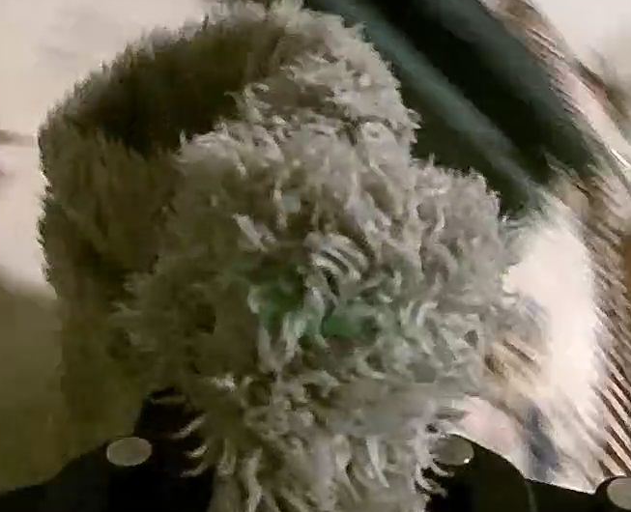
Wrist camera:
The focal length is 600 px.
Looking at the spot at (336,6) and the spot at (627,396), what sits nearer the lens is the spot at (336,6).
Along the camera's viewing axis, the spot at (421,81) is 0.537 m out.
The spot at (336,6) and the spot at (108,54) sit about 0.212 m from each other.
Between the spot at (215,1) and the spot at (627,396), the distance is 0.858 m.
The estimated depth of the spot at (16,334) from the camera is 0.296 m.
The depth at the spot at (215,1) is 0.553 m.
The z-distance from the camera to the spot at (9,348) is 0.290 m.
In camera coordinates, the spot at (108,54) has a depth of 0.424 m.
